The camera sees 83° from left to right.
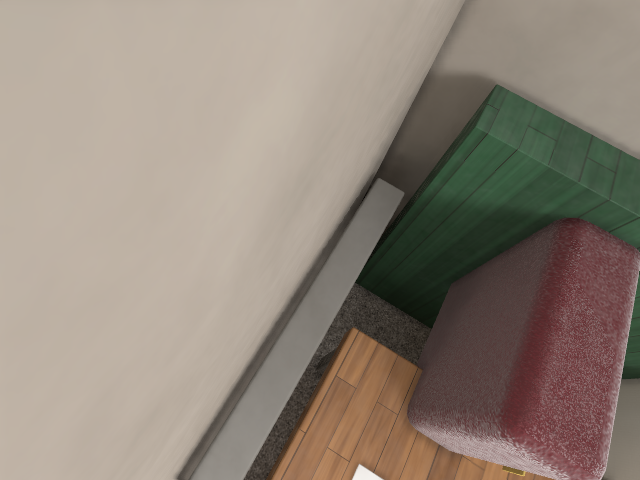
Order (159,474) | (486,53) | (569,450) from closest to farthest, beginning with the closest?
1. (159,474)
2. (569,450)
3. (486,53)

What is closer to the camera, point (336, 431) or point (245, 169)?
point (245, 169)

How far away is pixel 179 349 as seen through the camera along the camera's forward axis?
0.311 metres

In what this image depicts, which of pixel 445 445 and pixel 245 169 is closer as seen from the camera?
pixel 245 169

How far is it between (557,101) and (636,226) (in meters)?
0.415

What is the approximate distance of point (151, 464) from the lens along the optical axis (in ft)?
1.626

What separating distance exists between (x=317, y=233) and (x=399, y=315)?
5.279 feet

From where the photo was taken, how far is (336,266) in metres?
1.204

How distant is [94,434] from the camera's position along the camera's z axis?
238mm

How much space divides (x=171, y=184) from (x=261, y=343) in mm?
983

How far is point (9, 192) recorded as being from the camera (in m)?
0.091

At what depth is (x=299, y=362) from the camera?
1067 millimetres

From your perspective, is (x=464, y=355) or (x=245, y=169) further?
(x=464, y=355)

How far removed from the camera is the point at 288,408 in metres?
1.968

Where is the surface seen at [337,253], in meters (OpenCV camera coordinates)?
(0.059, 0.045, 1.224)

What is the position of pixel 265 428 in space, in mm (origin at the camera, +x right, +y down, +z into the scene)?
(-147, 509, 987)

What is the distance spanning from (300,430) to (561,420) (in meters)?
0.818

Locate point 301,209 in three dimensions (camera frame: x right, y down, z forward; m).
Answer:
(-0.024, -0.040, 0.474)

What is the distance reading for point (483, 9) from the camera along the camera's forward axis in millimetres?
997

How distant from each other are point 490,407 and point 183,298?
896 mm

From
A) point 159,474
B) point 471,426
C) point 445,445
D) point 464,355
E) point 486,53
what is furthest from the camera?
point 445,445

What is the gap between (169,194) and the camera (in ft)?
0.527

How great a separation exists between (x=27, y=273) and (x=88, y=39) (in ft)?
0.233
